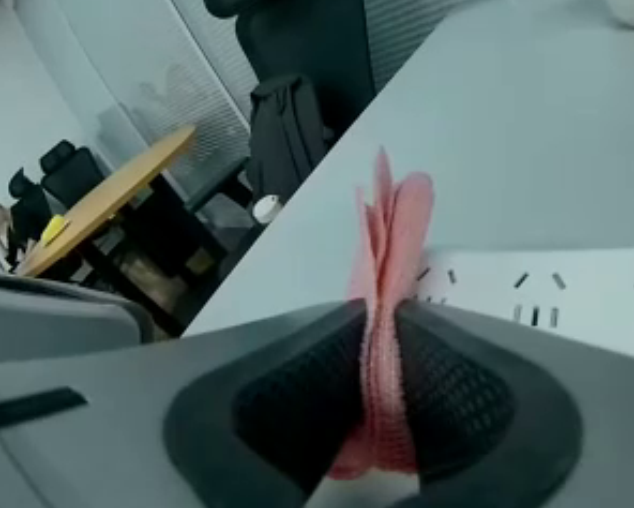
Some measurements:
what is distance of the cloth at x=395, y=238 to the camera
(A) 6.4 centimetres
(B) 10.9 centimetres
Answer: B
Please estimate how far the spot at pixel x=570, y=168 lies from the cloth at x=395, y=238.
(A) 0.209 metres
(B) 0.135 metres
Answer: B
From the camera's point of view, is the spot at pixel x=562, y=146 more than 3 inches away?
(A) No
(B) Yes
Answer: B
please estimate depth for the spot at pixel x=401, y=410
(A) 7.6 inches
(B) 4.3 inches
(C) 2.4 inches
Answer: B
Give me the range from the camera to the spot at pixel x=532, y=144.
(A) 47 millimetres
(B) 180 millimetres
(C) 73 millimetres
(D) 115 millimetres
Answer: B
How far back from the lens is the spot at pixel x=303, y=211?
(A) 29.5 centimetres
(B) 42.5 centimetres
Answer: A
